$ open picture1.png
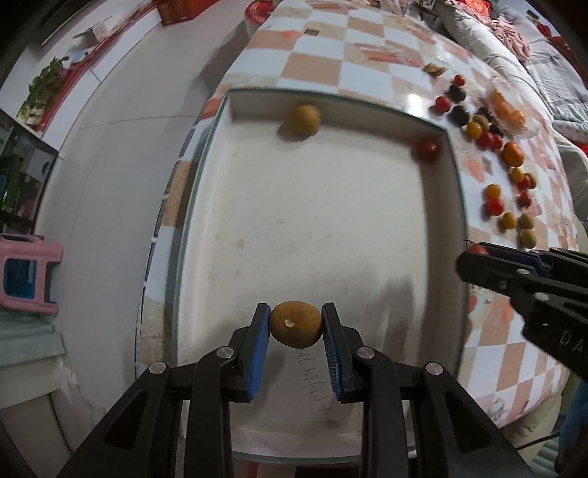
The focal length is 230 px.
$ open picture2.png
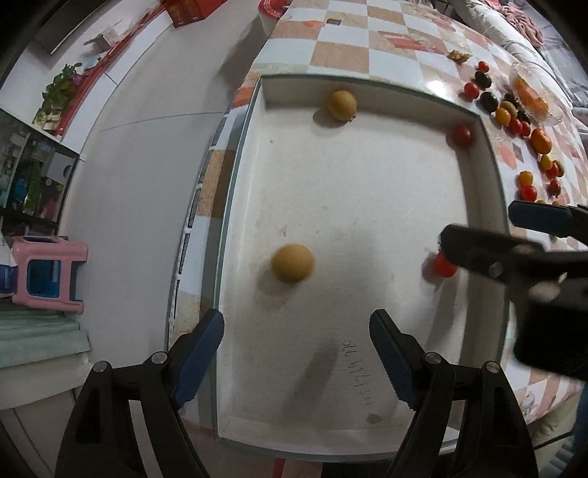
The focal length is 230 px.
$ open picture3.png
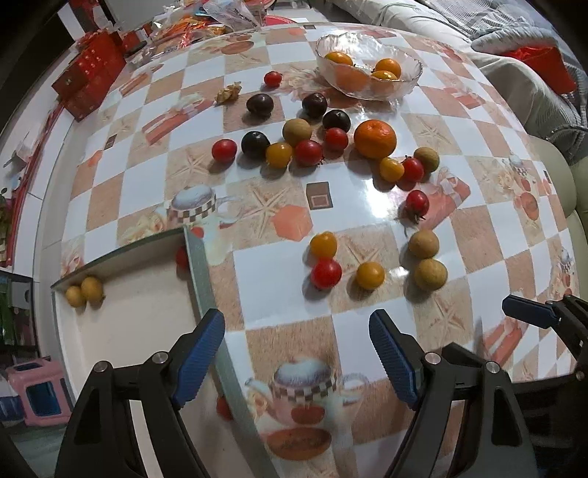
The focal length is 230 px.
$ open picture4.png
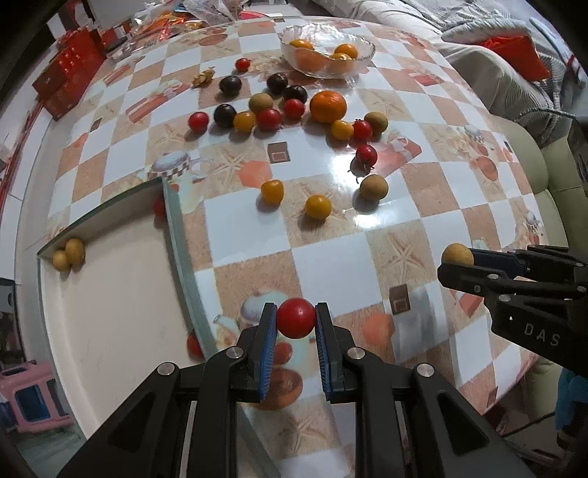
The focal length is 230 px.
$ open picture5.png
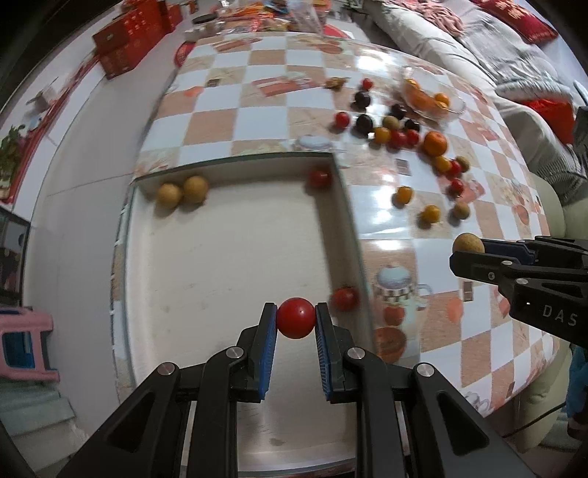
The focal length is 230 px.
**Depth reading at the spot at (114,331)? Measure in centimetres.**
That's 17.6 cm.

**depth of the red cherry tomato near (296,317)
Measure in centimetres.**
Maybe 10.8 cm.

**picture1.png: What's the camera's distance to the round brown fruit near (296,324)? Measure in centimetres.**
I'd estimate 10.5 cm.

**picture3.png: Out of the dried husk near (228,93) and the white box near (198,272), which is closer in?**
Should be the white box.

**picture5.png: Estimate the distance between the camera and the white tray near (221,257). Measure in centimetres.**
20.4 cm.

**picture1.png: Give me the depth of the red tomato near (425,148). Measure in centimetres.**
18.0 cm.

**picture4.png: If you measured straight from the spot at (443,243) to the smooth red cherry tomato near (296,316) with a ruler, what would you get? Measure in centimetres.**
Just about 18.1 cm.

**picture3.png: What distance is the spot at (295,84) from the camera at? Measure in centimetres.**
I'd estimate 22.3 cm.

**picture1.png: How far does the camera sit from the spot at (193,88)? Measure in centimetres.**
Around 82.8 cm.

